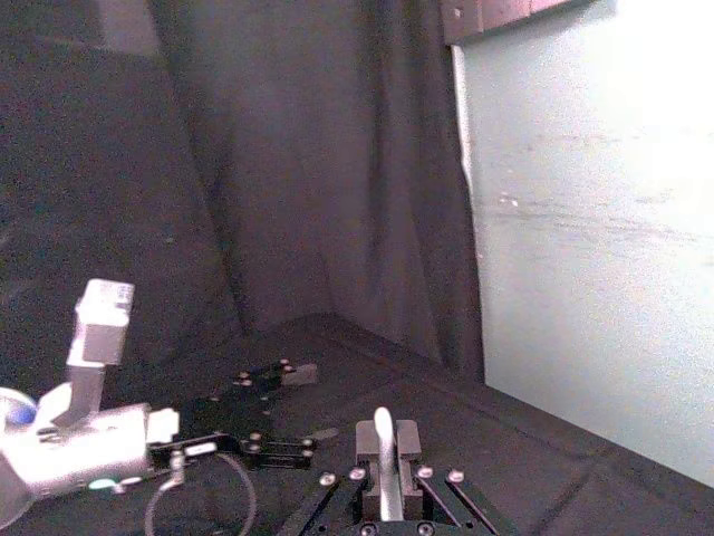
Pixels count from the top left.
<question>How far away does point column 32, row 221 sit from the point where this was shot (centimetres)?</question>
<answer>65.0 cm.</answer>
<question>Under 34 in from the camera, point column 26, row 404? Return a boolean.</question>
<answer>True</answer>
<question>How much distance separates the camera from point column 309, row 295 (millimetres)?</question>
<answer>893 mm.</answer>
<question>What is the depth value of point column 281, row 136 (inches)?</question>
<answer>31.0 in.</answer>
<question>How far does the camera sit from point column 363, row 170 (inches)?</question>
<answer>33.4 in.</answer>
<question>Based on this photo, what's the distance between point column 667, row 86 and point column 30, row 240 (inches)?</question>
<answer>36.4 in.</answer>
